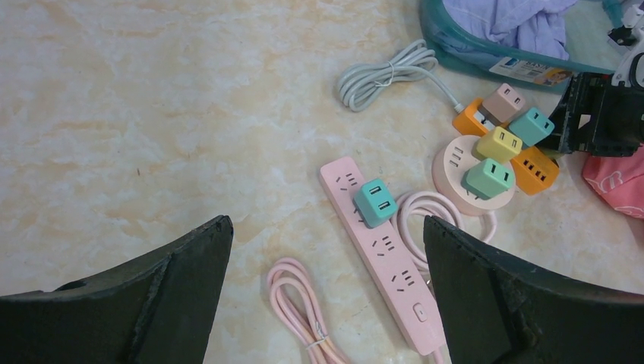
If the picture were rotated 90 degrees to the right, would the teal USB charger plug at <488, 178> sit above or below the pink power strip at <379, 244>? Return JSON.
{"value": "below"}
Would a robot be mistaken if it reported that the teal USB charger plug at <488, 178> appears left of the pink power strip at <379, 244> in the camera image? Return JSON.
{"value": "yes"}
